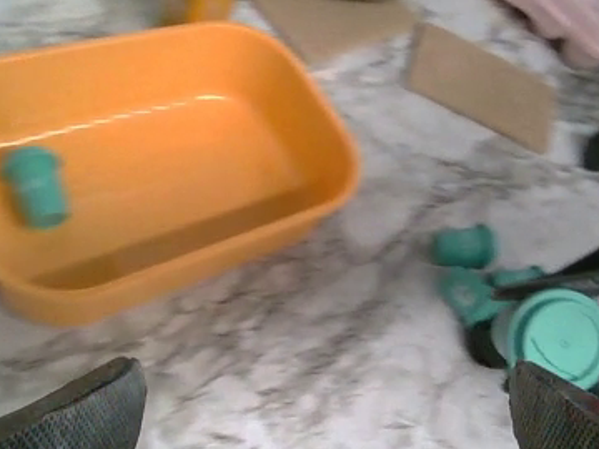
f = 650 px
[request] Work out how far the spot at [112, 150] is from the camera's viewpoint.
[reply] 45.7 cm
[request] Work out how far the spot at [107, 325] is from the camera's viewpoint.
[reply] 39.3 cm
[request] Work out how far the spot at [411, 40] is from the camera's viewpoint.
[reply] 64.0 cm
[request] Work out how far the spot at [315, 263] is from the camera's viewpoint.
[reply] 46.6 cm
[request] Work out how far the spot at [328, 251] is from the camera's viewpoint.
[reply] 47.5 cm
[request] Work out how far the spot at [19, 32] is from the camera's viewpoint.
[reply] 49.5 cm
